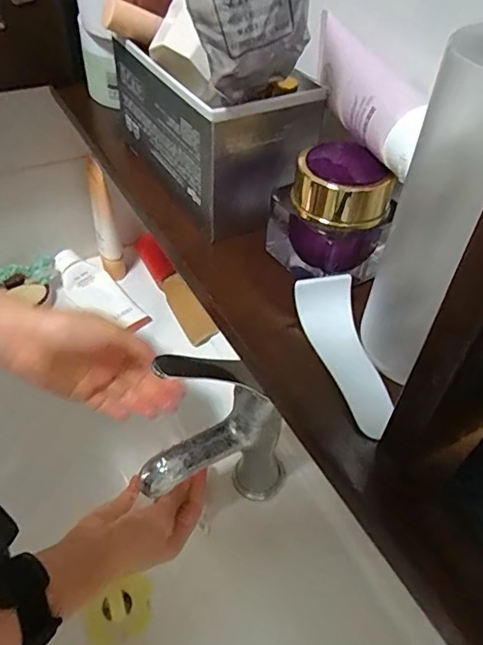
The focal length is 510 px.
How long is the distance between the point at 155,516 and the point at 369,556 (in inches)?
7.46

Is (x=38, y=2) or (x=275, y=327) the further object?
(x=38, y=2)

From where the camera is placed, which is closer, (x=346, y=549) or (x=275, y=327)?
(x=275, y=327)

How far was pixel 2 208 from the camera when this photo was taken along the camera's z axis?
71.1cm

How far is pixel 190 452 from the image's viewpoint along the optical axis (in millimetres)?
408

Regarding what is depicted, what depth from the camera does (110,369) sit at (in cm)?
43.4

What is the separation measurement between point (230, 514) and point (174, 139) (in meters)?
0.35

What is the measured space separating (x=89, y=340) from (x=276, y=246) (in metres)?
0.17

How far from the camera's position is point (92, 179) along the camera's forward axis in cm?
60.3

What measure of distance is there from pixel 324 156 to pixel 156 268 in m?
0.45

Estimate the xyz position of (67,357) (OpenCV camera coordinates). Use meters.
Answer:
(-0.133, 0.027, 0.393)

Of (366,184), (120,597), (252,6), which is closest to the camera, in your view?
(252,6)

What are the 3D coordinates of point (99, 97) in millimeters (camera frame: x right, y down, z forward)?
(-128, -202, 460)

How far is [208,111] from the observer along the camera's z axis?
269mm

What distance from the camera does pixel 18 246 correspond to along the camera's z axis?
728 mm

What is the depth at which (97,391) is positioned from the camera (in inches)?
17.68

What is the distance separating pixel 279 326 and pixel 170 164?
0.461 feet

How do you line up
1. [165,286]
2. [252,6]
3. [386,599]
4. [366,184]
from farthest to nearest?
[165,286]
[386,599]
[366,184]
[252,6]

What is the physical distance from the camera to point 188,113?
0.939 ft

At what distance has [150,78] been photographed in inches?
12.45

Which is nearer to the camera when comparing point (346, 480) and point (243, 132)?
point (346, 480)

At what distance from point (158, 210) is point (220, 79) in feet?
0.50

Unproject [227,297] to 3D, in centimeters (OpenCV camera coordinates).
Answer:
(-0.8, -1.4, 29.3)
